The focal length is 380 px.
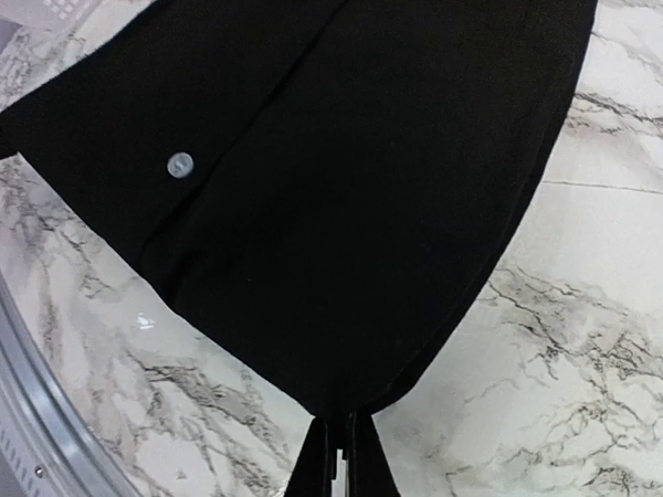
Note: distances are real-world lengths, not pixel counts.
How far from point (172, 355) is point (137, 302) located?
3.9 cm

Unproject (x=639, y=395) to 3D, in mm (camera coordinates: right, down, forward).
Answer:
(133, 64, 119)

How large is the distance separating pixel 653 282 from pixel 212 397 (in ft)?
0.696

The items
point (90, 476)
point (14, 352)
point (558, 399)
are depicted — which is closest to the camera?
point (558, 399)

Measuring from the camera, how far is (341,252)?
0.154m

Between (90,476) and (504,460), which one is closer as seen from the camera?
(504,460)

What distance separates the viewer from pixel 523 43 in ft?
0.511

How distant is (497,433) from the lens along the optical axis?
134 millimetres

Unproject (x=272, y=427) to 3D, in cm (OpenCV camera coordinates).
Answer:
(-2.7, 8.2, 15.9)

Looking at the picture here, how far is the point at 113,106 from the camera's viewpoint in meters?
0.185

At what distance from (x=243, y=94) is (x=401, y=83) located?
80 mm

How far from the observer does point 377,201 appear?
0.156m

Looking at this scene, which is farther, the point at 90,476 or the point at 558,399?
the point at 90,476

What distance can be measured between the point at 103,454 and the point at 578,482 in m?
0.254

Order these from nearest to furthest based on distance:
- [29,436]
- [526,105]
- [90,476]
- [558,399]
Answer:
1. [558,399]
2. [526,105]
3. [90,476]
4. [29,436]

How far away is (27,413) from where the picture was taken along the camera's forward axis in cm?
20.7

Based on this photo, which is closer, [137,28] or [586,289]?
[586,289]

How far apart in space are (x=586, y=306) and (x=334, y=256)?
0.360 feet

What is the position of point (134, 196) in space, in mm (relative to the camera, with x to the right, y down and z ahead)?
(-99, -26, 172)

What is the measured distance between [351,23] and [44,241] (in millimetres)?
260

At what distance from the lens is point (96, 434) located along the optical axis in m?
0.185

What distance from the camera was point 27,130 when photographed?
0.546 ft

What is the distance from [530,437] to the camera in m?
0.129
